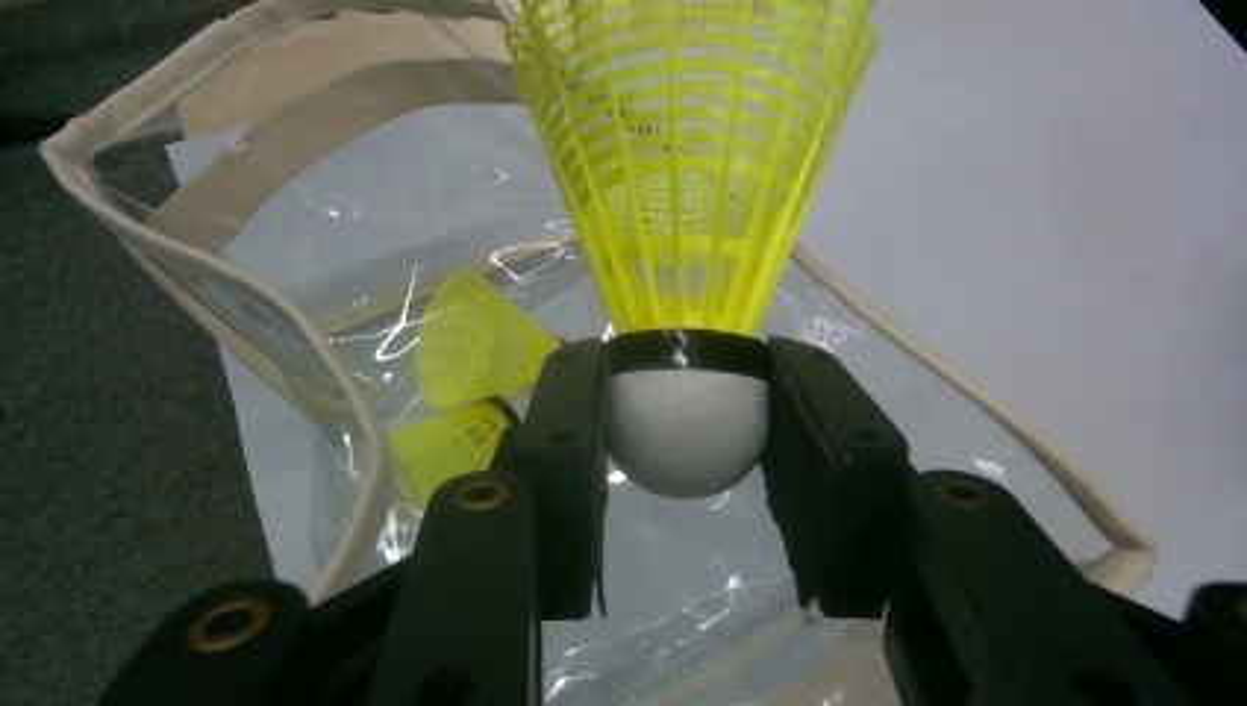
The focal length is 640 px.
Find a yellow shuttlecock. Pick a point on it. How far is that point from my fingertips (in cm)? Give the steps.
Where the fingertips would meet: pixel (679, 395), depth ≈ 11.4 cm
Yellow shuttlecock: pixel (483, 351), depth ≈ 30.8 cm
Ahead = object depth - fingertip depth = 30.8 - 11.4 = 19.4 cm
Right of the fingertips ≈ -7.8 cm
Down from the fingertips ≈ -0.8 cm
Straight-line distance = sqrt(ahead^2 + right^2 + down^2) = sqrt(19.4^2 + (-7.8)^2 + (-0.8)^2) = 20.9 cm
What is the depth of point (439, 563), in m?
0.06
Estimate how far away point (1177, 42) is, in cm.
52.8
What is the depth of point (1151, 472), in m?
0.38
